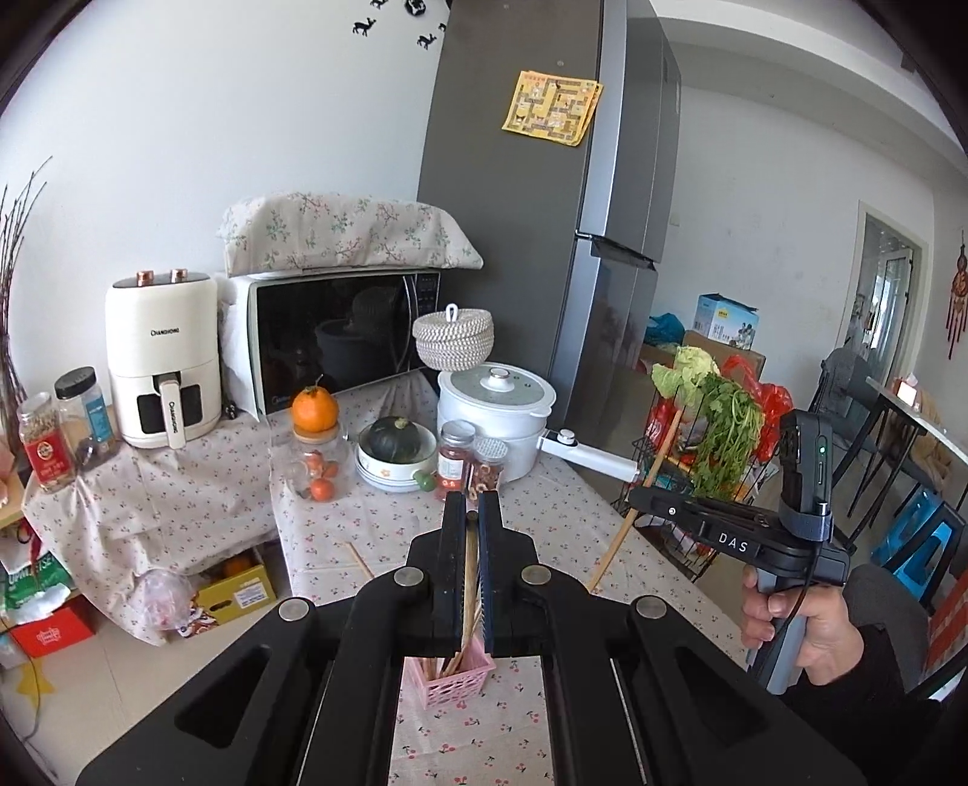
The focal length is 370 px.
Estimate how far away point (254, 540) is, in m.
0.674
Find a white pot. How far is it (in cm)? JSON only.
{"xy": [495, 423], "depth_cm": 66.8}
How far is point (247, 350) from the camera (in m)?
0.571
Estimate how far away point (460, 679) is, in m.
0.298
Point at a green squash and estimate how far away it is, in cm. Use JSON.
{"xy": [394, 444], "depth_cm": 66.9}
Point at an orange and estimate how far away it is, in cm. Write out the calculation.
Position in the image: (315, 411)
Opposite edges: (306, 387), (322, 433)
Size in pixels = sqrt((322 - 306)**2 + (433 - 387)**2) = 49 px
Real size ~ 8.0 cm
Depth = focal length * real size / size in pixels = 370 * 8.0 / 49 = 60.4 cm
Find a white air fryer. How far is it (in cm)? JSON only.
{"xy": [164, 357], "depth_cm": 45.7}
